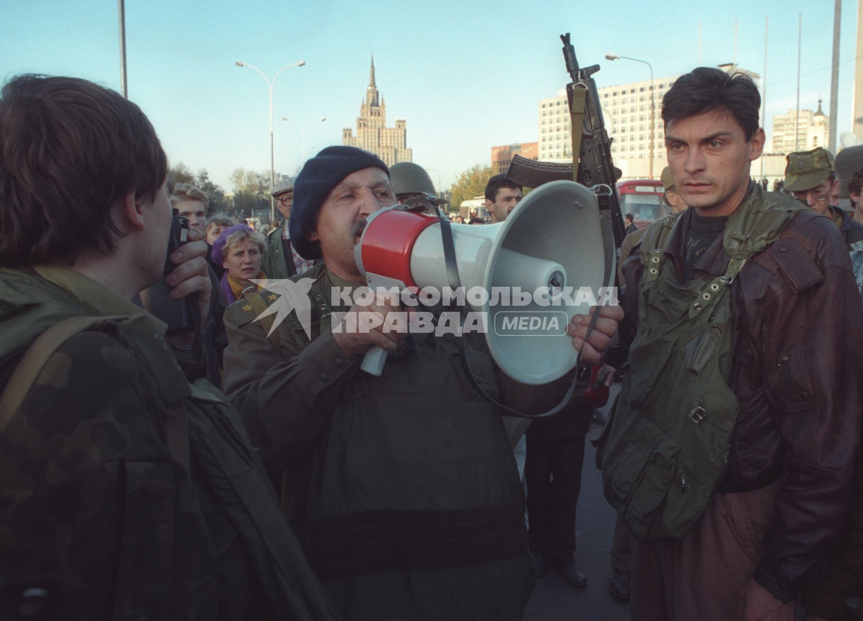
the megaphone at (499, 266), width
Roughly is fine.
27 centimetres

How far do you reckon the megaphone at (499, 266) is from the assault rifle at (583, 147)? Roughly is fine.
54 centimetres

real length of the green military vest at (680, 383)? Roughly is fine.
66 centimetres

